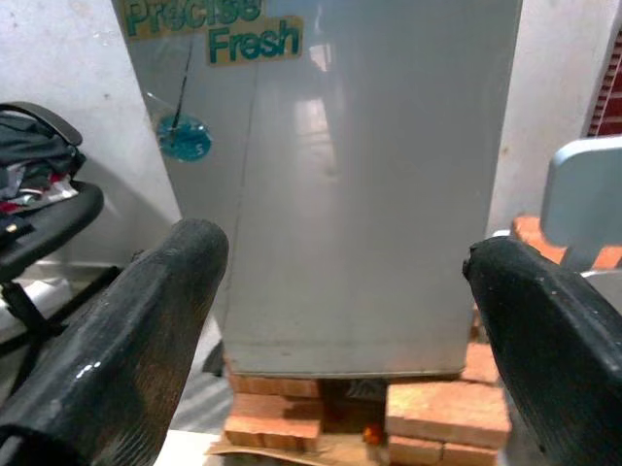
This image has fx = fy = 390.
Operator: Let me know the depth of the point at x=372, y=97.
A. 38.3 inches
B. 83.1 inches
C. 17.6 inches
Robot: C
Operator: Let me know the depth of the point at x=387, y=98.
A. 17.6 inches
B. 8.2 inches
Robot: A
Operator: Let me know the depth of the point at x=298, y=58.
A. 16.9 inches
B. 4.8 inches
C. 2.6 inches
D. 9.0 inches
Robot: A
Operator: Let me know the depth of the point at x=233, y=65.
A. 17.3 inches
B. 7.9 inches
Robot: A
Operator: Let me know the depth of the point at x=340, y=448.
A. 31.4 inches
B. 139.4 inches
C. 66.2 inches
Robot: A
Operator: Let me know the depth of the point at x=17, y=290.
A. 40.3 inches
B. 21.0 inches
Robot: A
